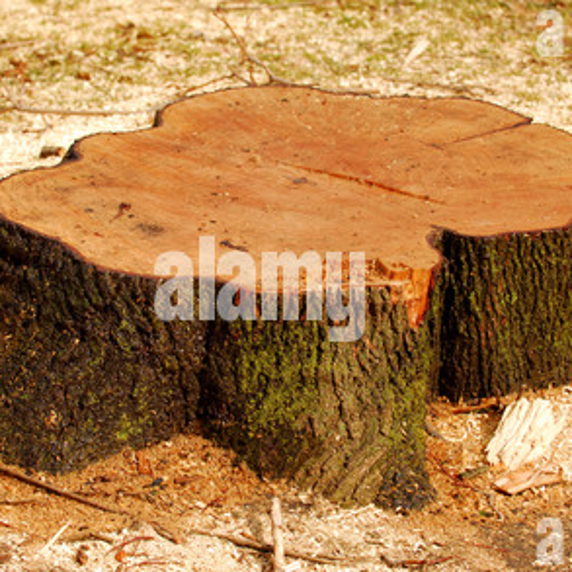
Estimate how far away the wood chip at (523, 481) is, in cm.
359.5
